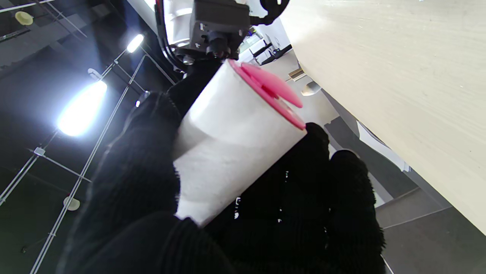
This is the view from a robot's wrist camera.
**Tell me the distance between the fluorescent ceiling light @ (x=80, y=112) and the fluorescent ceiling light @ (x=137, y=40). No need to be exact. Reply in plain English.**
Straight-line distance, the fluorescent ceiling light @ (x=80, y=112) to the fluorescent ceiling light @ (x=137, y=40): 302 centimeters.

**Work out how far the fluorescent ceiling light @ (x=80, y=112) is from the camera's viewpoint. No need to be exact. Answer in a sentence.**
Looking through the camera, the fluorescent ceiling light @ (x=80, y=112) is about 286 centimeters away.

